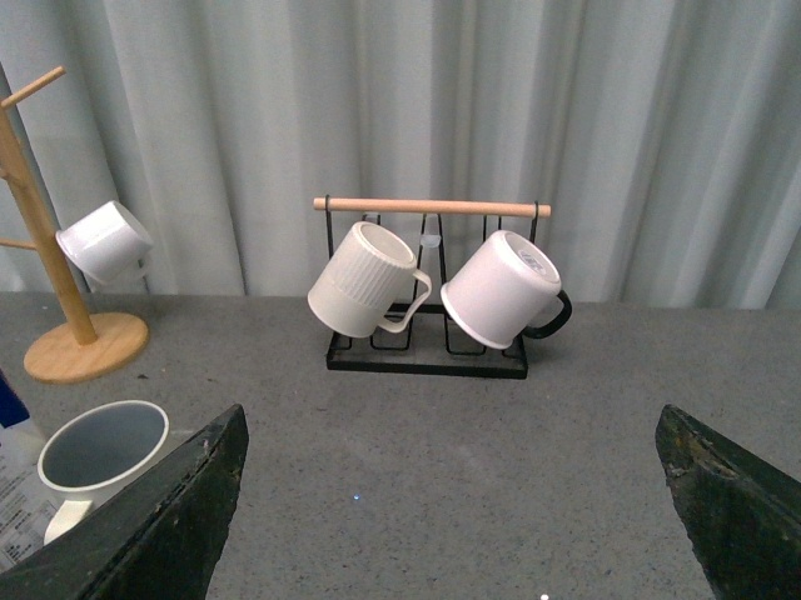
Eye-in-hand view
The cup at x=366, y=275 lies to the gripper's left.
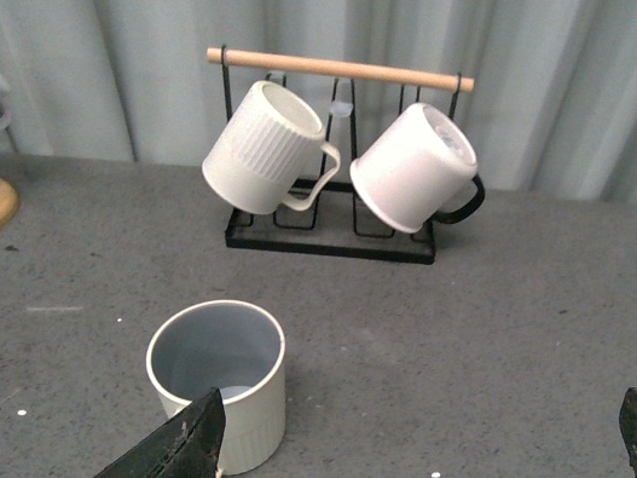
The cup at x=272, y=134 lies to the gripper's left.
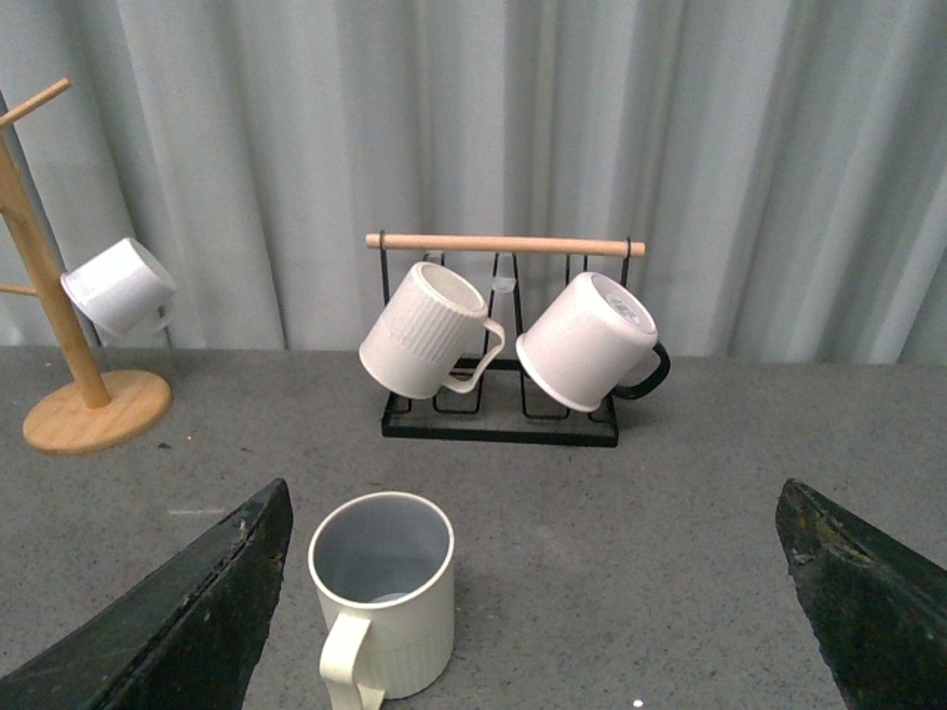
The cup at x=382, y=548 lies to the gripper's left.
